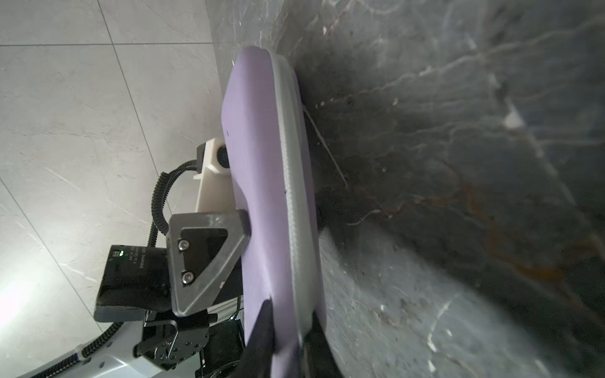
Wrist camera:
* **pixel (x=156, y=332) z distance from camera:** 10 inches.
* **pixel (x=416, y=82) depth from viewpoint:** 3 inches.
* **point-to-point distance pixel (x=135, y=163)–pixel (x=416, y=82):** 22 inches.
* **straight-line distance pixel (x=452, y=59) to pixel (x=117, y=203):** 25 inches.
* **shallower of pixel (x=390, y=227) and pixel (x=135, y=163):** Pixel (x=390, y=227).
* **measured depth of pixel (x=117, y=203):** 19 inches.
